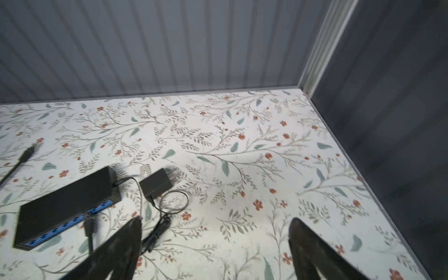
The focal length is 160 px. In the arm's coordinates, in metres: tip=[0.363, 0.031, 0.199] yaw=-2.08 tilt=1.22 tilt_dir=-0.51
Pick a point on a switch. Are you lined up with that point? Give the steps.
Switch: at (65, 206)
Going straight down, the gripper lands at: (216, 265)
Error right in the picture ≈ -0.252 m
Error up in the picture ≈ 0.074 m
Picture right, in the arm's axes = (cos(yaw), sin(yaw)) = (cos(-2.08), sin(-2.08)) = (-0.487, -0.873)
Picture up, in the arm's axes = (-sin(yaw), cos(yaw)) = (0.873, -0.487)
Move = error right × picture right + error up × picture up = -0.252 × (-0.487, -0.873) + 0.074 × (0.873, -0.487) = (0.187, 0.184) m
Goal = tip + move = (0.363, 0.031) + (0.187, 0.184) = (0.550, 0.215) m
Length of the move = √(0.187² + 0.184²) = 0.262 m
Lined up (within 0.02 m)? 0.262 ≥ 0.02, so no
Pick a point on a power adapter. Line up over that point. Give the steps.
Power adapter: at (156, 183)
Going straight down, the gripper lands at: (216, 265)
Error right in the picture ≈ -0.107 m
Error up in the picture ≈ 0.111 m
Picture right, in the arm's axes = (cos(yaw), sin(yaw)) = (cos(-2.08), sin(-2.08)) = (-0.487, -0.873)
Picture up, in the arm's axes = (-sin(yaw), cos(yaw)) = (0.873, -0.487)
Move = error right × picture right + error up × picture up = -0.107 × (-0.487, -0.873) + 0.111 × (0.873, -0.487) = (0.149, 0.039) m
Goal = tip + move = (0.363, 0.031) + (0.149, 0.039) = (0.512, 0.070) m
Length of the move = √(0.149² + 0.039²) = 0.154 m
Lined up before the move (within 0.02 m)? 0.154 ≥ 0.02, so no
